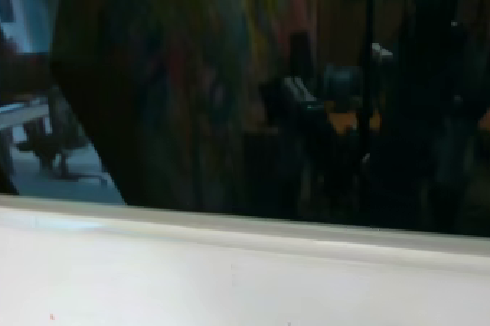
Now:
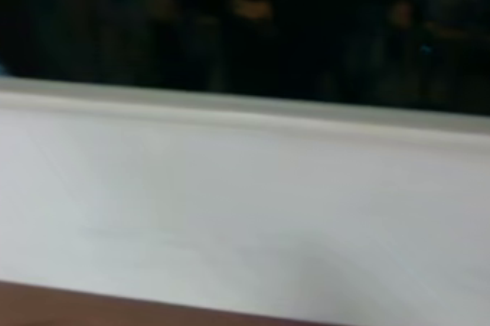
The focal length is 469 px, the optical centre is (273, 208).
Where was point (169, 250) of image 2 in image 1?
out of view
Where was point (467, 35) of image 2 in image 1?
out of view
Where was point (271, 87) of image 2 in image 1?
[360, 193]
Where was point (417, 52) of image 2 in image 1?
out of view
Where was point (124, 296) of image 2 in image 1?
out of view
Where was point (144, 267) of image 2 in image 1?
out of view
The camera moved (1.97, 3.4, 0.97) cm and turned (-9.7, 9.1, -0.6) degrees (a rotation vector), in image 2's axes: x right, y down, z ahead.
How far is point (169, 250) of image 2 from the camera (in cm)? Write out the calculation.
Same point in image 1: out of view, so can't triangulate
Depth ≈ 76.6 cm
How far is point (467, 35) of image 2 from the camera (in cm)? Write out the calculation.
Same point in image 1: out of view, so can't triangulate
Depth ≈ 55.6 cm
